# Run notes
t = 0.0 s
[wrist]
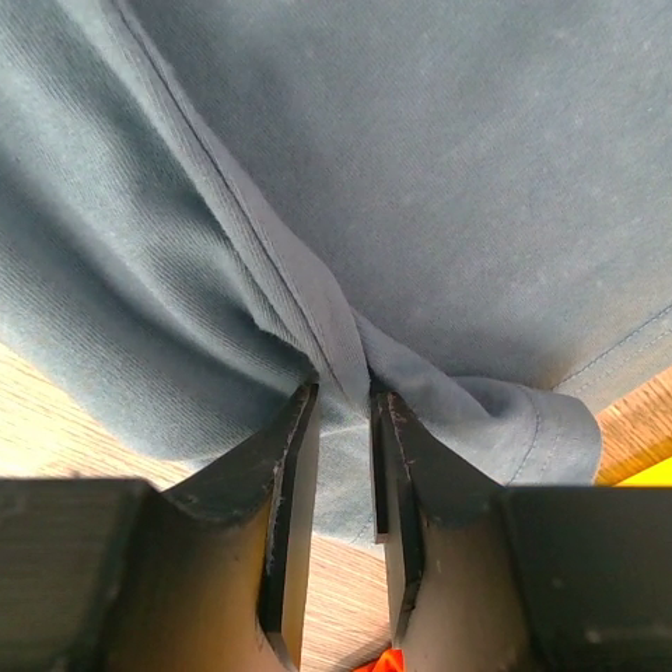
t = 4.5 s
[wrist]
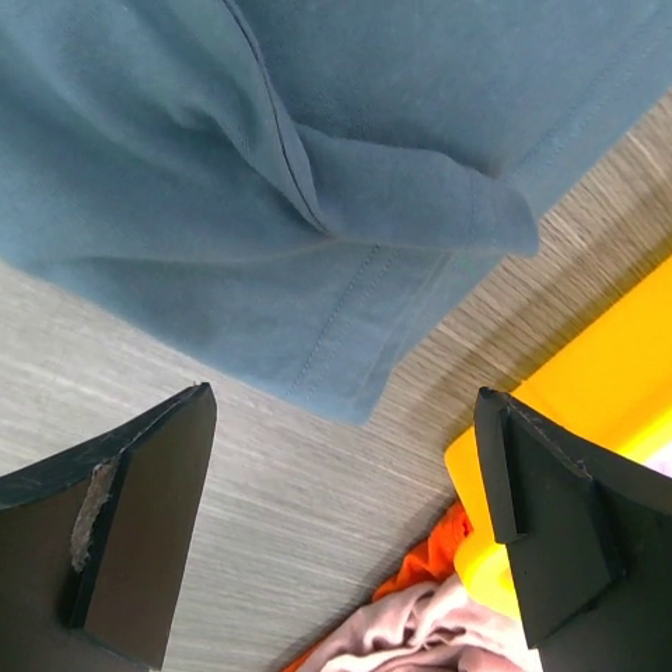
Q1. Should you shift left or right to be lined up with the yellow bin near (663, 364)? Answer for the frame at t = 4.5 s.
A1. Right

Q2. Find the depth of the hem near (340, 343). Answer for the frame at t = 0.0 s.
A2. About 0.142m

